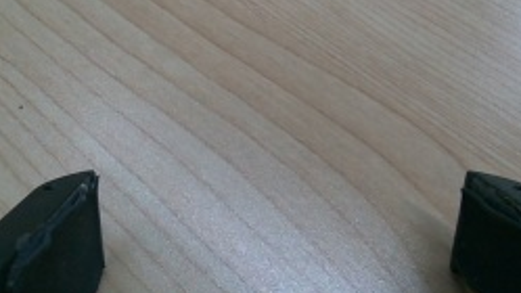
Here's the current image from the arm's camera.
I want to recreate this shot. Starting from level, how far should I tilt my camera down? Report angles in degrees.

58

